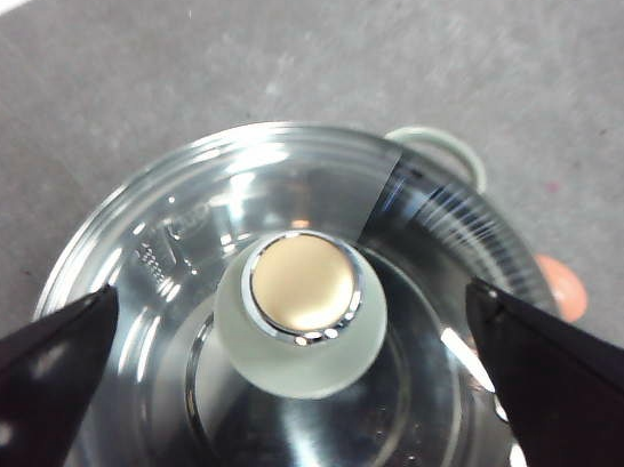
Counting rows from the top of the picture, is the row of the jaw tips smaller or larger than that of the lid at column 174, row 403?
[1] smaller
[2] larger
[1]
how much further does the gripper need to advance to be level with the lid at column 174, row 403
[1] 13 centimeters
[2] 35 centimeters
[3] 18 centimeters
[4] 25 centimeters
[1]
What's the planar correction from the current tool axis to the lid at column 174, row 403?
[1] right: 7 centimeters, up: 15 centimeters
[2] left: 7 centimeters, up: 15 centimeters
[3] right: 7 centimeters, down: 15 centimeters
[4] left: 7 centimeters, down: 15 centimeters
[4]
